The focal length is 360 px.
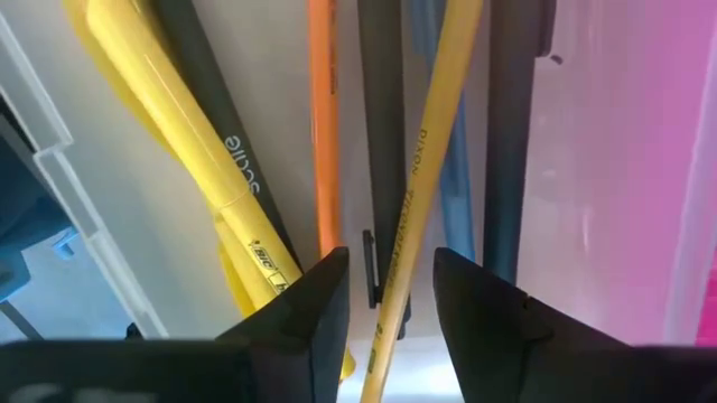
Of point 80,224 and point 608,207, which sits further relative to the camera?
point 608,207

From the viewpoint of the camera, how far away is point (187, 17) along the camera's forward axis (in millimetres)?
88

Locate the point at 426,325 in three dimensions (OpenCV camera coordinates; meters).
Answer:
(0.025, 0.044, 0.130)

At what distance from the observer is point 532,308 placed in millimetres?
66

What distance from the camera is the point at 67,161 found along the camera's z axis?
0.268 feet

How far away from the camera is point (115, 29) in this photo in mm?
78

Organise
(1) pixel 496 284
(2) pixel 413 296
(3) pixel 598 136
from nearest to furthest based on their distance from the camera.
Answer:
(1) pixel 496 284 → (3) pixel 598 136 → (2) pixel 413 296

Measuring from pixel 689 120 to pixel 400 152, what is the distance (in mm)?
75

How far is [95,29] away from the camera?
78 millimetres

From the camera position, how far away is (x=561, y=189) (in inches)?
4.14

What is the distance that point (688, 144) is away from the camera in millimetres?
96

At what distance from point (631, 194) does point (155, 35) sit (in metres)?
0.133

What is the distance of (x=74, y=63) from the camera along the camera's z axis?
0.083m

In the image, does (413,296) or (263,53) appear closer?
(263,53)

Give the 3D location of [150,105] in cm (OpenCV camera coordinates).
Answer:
(-4.9, -2.3, 8.5)

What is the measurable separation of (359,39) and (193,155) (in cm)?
5.0

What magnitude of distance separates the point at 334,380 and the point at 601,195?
89 millimetres

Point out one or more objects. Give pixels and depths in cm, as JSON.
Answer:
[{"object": "yellow pencil", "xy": [420, 190], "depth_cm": 8.8}, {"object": "black pen", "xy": [380, 134], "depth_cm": 9.2}]
